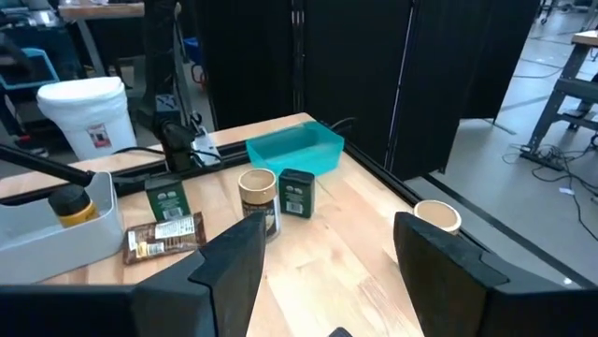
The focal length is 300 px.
Q: Is the tan round spice can at [258, 192] located on the left relative to the gripper in this image?
A: yes
Q: Along the approach axis only, how far from the fingertips to the tan round spice can at [258, 192]?
A: 300 mm
